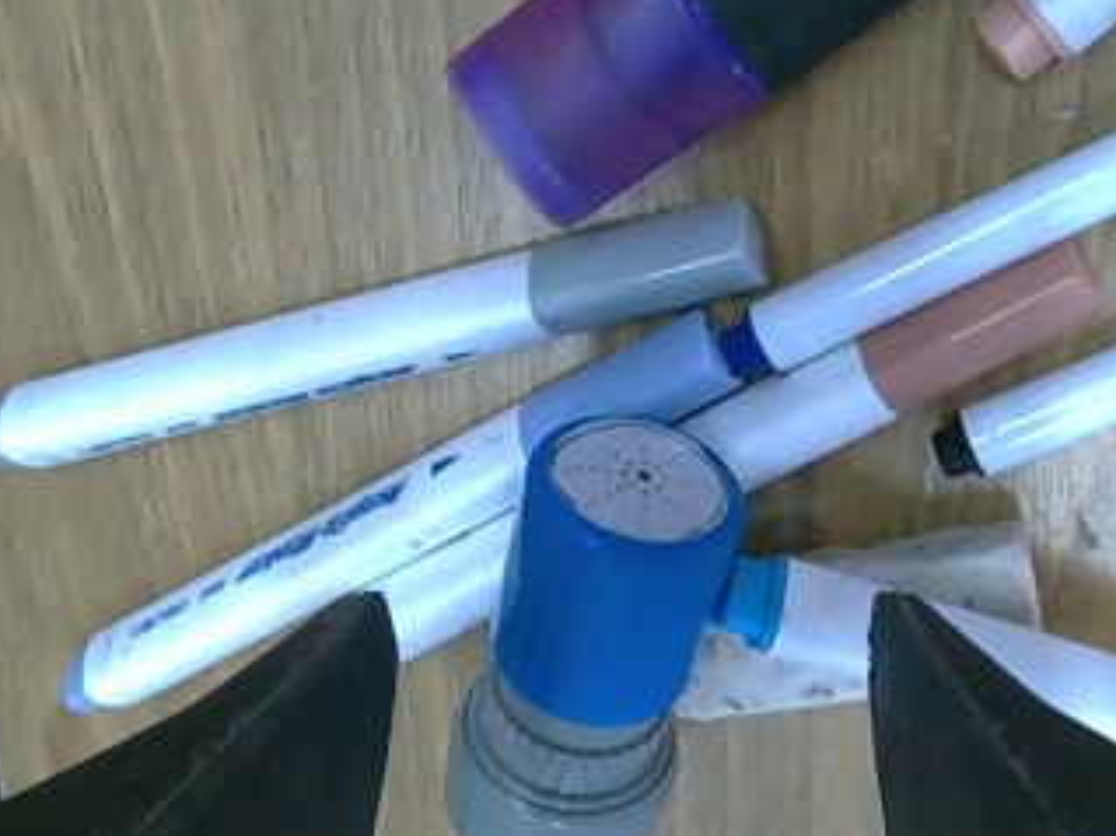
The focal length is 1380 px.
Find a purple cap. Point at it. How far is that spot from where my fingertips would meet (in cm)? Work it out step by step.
Where the fingertips would meet: pixel (625, 626), depth ≈ 14.9 cm
Purple cap: pixel (606, 71), depth ≈ 16.4 cm
Ahead = object depth − fingertip depth = 16.4 − 14.9 = 1.5 cm
Right of the fingertips ≈ -0.3 cm
Down from the fingertips ≈ -6.4 cm
Total distance = √(ahead² + right² + down²) = √(1.5² + (-0.3)² + (-6.4)²) = 6.6 cm
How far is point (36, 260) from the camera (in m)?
0.203
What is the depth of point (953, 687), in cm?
11.1
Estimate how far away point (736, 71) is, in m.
0.163
